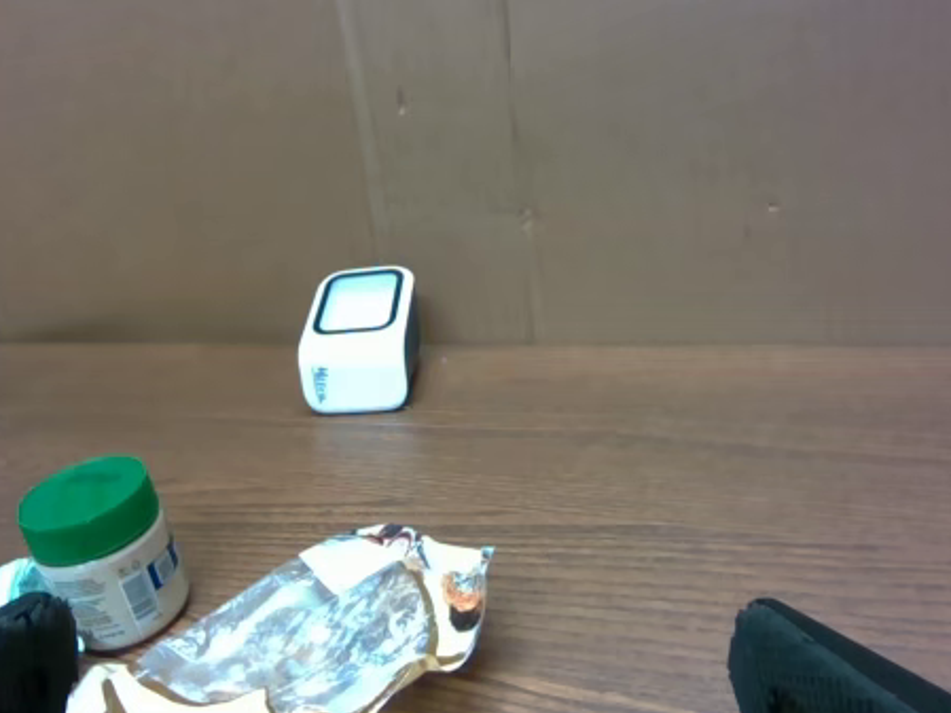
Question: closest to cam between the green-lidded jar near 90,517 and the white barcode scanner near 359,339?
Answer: The green-lidded jar.

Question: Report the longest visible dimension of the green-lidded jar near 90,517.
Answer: About 99 mm.

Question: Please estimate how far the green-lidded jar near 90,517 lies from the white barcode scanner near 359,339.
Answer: About 268 mm.

